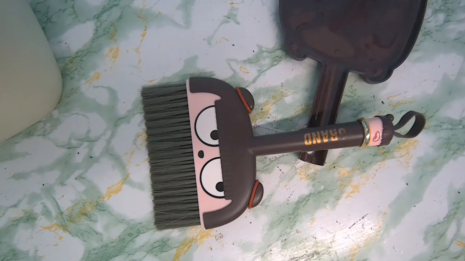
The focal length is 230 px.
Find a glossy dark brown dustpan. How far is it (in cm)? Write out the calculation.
Pixel: (351, 15)
Edge pixels: (286, 49), (410, 49)
Span in the image = 410 - 286 = 124 px
True span ≈ 14.2 cm
Distance = focal length * true span / span in the image = 230 * 14.2 / 124 = 26.3 cm
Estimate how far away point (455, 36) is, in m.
0.277
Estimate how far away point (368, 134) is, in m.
0.222
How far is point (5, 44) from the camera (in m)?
0.178
